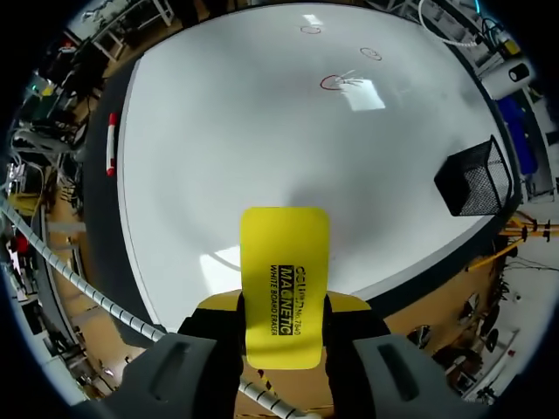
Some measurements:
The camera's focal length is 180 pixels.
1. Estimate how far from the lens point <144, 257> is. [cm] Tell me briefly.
Looks like 19.3 cm.
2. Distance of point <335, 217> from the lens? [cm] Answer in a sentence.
I'd estimate 19.1 cm.
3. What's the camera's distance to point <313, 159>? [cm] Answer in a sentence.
It's roughly 19.3 cm from the lens.
